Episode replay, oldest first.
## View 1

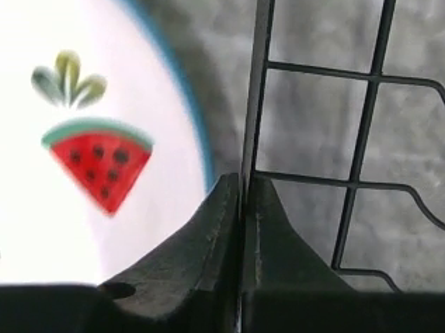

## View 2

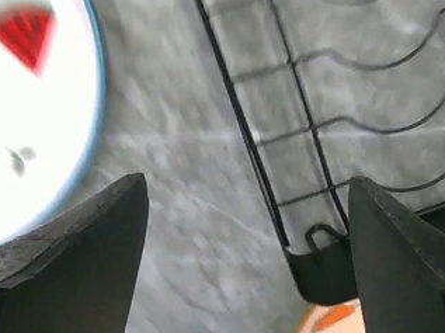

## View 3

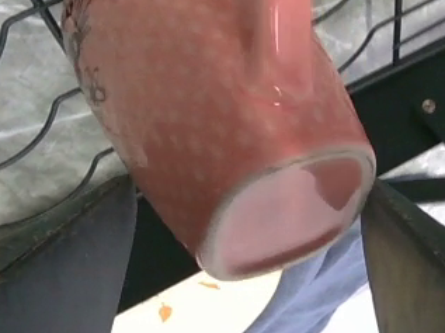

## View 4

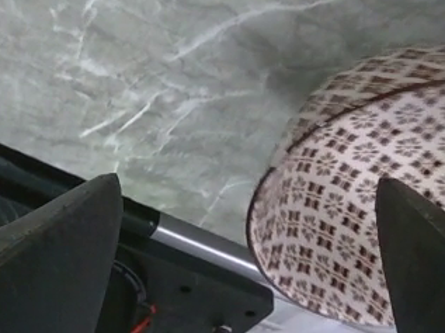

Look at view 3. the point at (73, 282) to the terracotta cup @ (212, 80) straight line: 5 centimetres
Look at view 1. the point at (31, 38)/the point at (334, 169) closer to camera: The point at (31, 38)
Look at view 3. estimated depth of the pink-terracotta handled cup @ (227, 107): 12 centimetres
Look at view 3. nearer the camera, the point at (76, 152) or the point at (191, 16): The point at (191, 16)
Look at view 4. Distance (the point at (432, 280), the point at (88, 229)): 7 centimetres
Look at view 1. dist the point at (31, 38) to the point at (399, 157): 13 centimetres
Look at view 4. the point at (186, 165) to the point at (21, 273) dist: 15 centimetres
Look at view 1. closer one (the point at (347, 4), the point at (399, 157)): The point at (347, 4)
